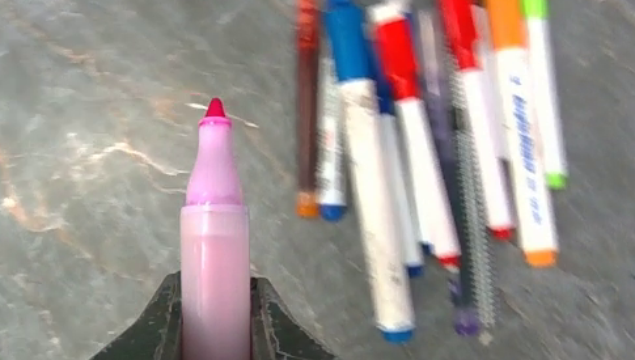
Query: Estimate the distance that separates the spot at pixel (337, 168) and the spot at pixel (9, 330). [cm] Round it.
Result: About 18 cm
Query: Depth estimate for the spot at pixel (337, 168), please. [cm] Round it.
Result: About 25 cm
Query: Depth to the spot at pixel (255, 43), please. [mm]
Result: About 268 mm
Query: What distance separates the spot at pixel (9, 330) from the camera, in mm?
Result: About 257 mm
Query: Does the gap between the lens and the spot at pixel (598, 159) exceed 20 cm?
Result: Yes
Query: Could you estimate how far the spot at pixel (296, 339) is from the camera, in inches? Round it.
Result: About 4 in
